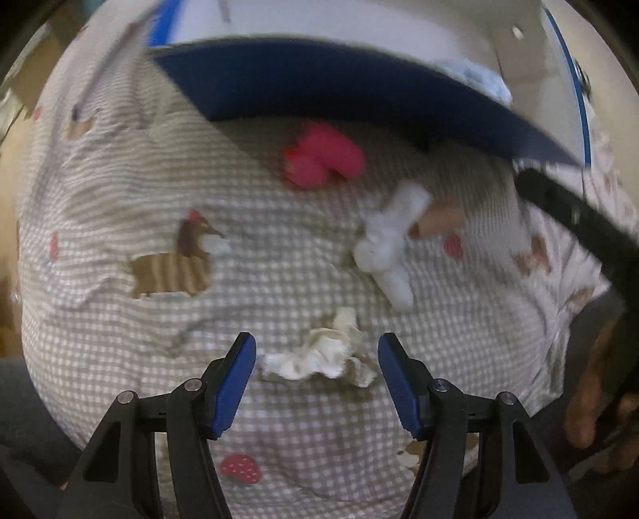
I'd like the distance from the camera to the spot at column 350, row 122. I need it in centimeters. Depth: 16.6 centimeters.
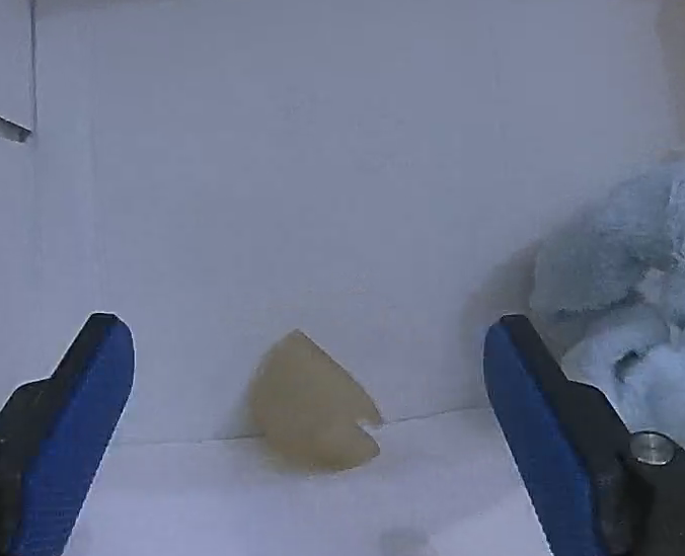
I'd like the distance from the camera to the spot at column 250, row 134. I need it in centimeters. Depth: 19.6 centimeters.
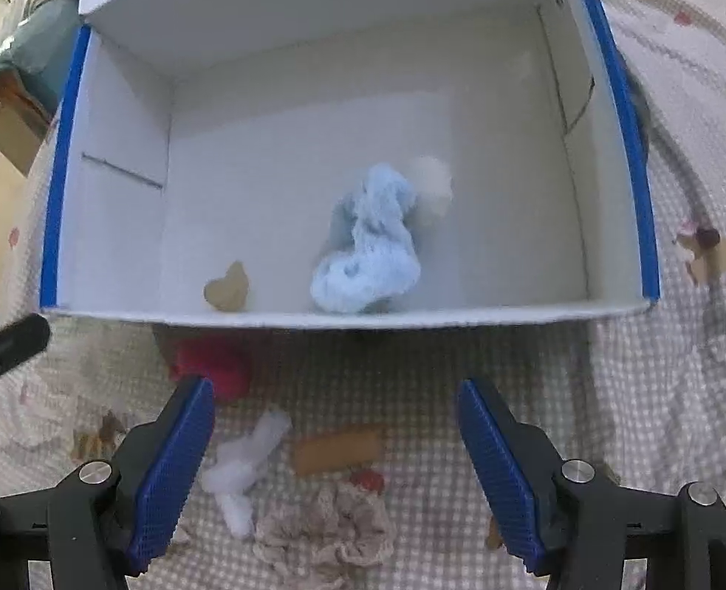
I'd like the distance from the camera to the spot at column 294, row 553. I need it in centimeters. Depth: 22.3 centimeters.
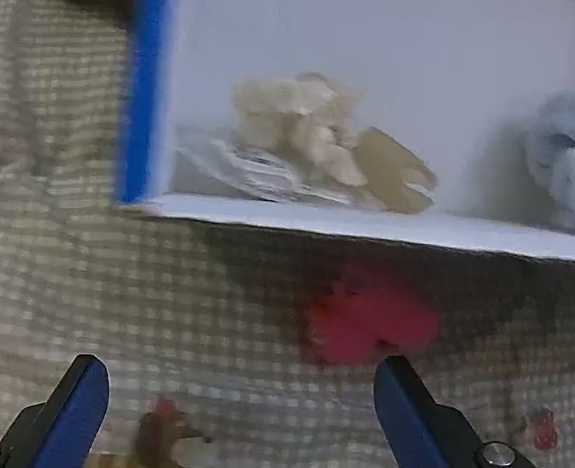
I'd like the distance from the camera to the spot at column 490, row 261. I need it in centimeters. Depth: 21.4 centimeters.
